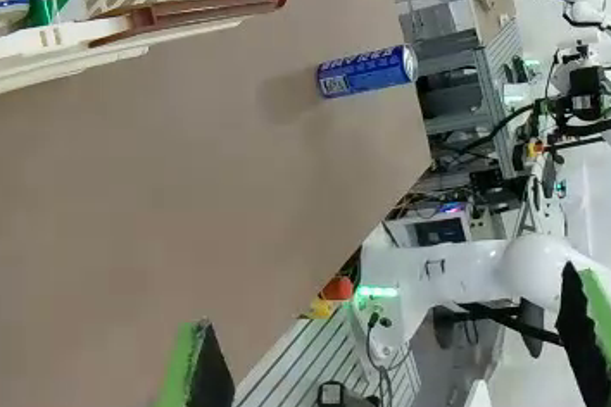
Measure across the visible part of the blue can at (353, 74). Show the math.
Physical size ~ 13.6 cm
Edge pixels: (317, 82), (415, 61)
Apparent size = sqrt((415 - 317)**2 + (82 - 61)**2) = 100 px
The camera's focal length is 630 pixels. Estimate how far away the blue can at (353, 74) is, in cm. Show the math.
Depth = focal length * physical size / apparent size = 630 * 13.6 / 100 = 85.7 cm
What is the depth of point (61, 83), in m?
0.459
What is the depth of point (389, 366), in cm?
116.8
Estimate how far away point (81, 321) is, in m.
0.440
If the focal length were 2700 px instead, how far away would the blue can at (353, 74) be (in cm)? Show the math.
Depth = focal length * physical size / apparent size = 2700 * 13.6 / 100 = 367.2 cm
